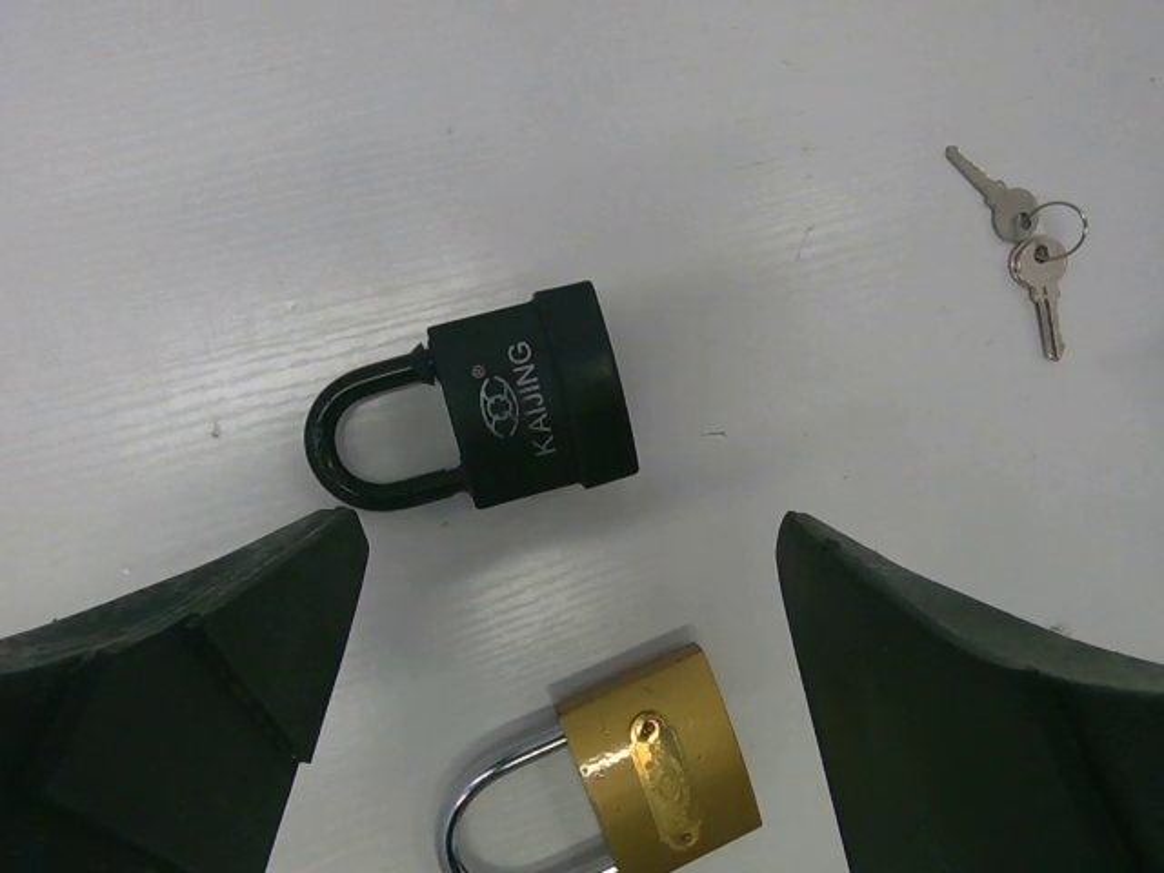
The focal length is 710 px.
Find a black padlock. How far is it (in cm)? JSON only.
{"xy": [528, 373], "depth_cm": 19.2}
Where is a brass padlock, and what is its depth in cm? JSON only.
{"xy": [648, 737], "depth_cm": 21.9}
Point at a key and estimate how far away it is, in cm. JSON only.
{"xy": [1012, 204], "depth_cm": 24.8}
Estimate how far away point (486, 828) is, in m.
0.23
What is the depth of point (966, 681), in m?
0.07
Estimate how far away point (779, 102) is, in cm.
22.8
